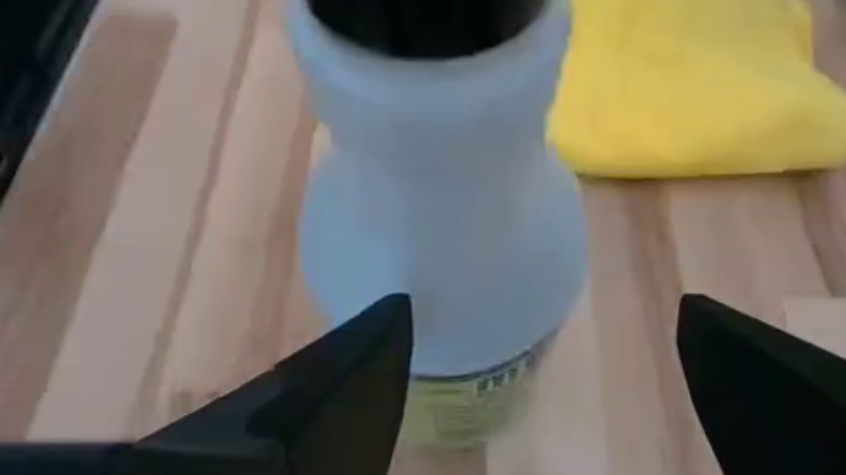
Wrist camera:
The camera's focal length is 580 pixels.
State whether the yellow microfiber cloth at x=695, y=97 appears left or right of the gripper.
Right
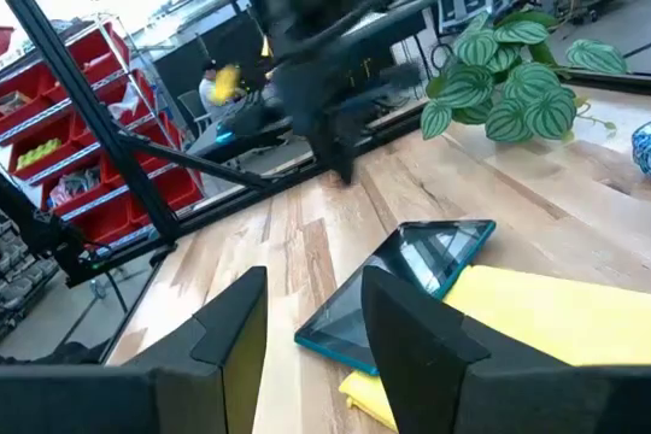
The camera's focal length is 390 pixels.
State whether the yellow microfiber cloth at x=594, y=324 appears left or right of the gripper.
Right
